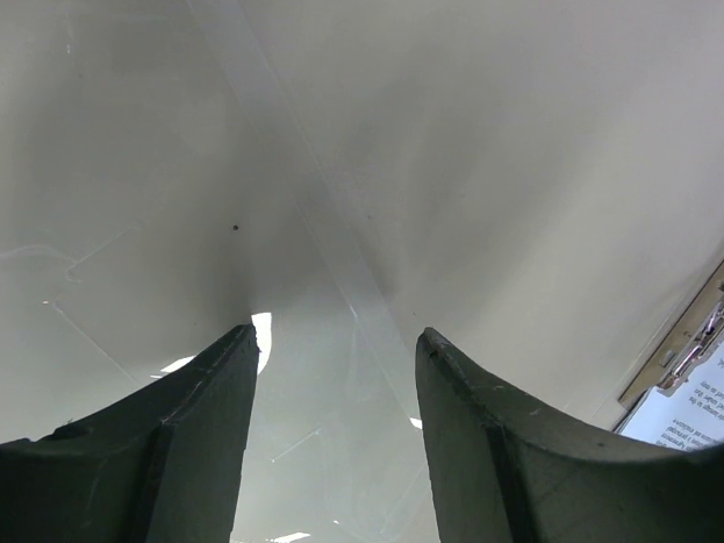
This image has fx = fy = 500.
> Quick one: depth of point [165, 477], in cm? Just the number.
6.9
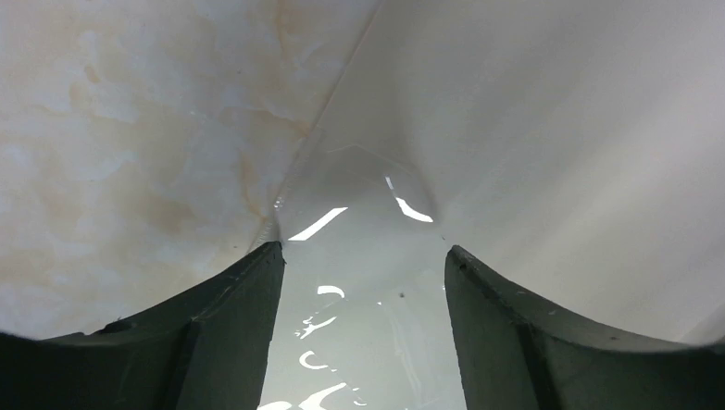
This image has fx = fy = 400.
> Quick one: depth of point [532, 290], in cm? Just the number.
18.9
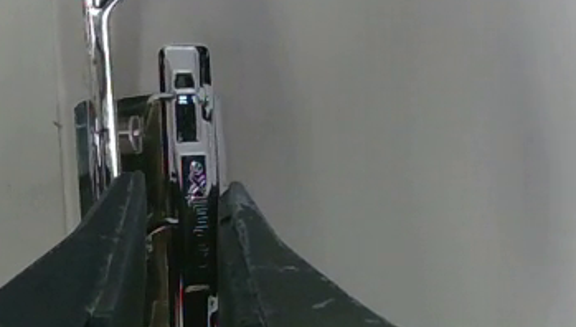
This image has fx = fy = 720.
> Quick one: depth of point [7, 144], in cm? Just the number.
15.0
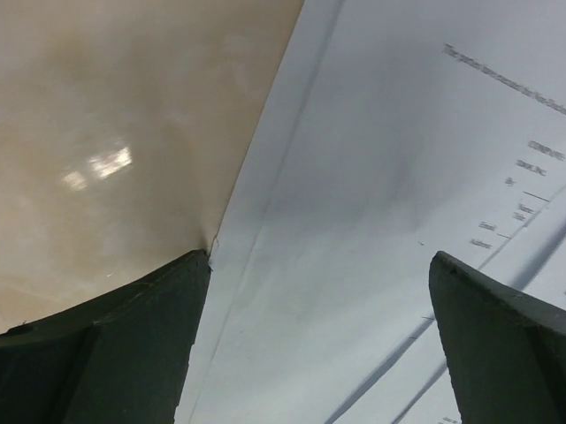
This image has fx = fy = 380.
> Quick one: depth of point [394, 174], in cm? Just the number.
14.8
